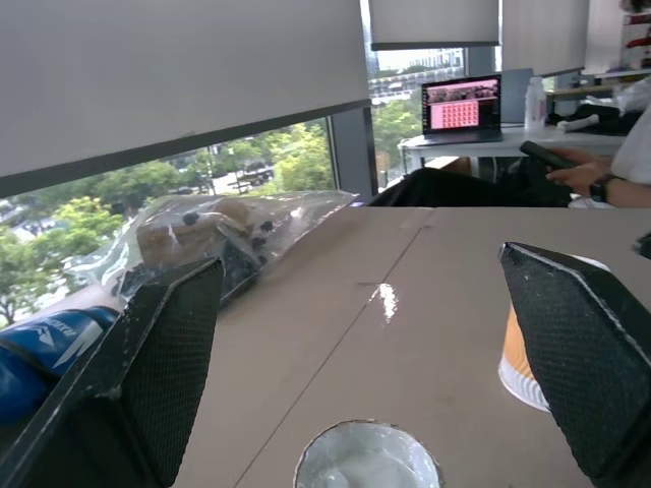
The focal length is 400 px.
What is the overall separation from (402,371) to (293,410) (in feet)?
0.281

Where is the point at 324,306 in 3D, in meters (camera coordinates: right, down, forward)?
(0.000, 0.064, 0.413)

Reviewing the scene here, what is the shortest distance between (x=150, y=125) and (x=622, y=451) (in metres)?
0.751

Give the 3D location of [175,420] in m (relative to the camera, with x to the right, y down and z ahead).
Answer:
(-0.026, 0.031, 0.070)

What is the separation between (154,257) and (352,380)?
0.289 m

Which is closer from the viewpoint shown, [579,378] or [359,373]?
[579,378]

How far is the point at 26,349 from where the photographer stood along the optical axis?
29.9 centimetres

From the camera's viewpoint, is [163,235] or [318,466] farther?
[163,235]

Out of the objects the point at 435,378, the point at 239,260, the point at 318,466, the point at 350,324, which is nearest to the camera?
the point at 318,466

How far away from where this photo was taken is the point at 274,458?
244 millimetres

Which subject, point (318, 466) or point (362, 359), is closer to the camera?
point (318, 466)

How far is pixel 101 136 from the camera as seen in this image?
2.029 feet

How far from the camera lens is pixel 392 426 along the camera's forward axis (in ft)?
0.522

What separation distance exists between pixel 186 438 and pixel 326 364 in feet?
0.845

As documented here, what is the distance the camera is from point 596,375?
0.067 metres

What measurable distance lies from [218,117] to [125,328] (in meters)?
0.830

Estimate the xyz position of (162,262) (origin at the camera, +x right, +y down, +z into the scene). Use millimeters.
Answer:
(-188, 22, 463)

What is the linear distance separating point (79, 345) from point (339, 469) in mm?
276

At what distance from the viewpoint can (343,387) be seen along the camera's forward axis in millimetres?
295

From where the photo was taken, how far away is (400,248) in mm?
521

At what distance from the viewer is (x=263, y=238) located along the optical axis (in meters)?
0.565

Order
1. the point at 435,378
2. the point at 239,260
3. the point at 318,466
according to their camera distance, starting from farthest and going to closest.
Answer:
the point at 239,260
the point at 435,378
the point at 318,466

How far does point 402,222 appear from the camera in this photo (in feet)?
1.991
